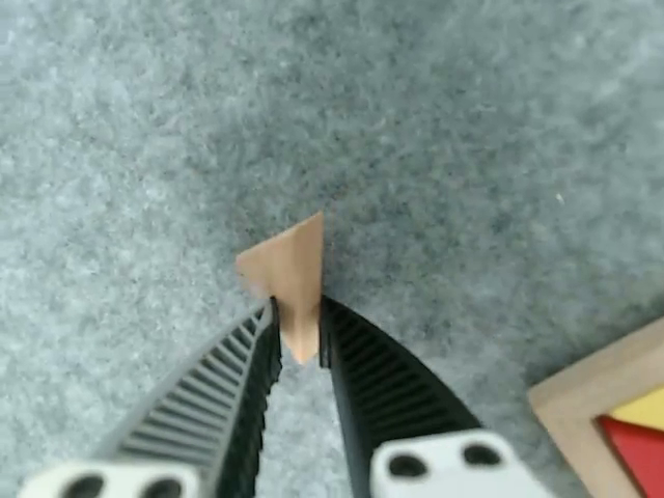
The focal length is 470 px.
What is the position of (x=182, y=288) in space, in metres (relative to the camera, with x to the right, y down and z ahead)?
(-0.044, 0.011, 0.140)

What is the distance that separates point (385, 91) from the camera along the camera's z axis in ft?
0.40

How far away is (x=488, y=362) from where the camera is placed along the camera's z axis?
0.435 ft

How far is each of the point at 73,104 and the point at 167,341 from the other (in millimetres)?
75

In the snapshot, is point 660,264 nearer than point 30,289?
Yes

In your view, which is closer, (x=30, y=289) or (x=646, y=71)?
(x=646, y=71)

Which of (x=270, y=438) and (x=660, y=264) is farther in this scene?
(x=270, y=438)

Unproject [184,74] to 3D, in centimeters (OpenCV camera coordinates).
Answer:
(-4.1, -4.9, 13.0)

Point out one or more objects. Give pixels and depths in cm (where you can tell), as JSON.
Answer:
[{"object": "tan triangle", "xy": [288, 265]}, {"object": "grey carpet", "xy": [467, 125], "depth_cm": 12.1}]

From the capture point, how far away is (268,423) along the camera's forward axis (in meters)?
0.14

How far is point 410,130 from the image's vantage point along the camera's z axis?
12.3 cm

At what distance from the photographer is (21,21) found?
13.4 centimetres

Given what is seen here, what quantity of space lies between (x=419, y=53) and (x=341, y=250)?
0.180 feet

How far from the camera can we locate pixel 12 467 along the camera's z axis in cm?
16.6

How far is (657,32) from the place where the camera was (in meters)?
0.11

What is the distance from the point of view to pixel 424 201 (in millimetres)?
125

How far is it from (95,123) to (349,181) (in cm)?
7.6

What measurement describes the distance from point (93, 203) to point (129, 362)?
0.05m
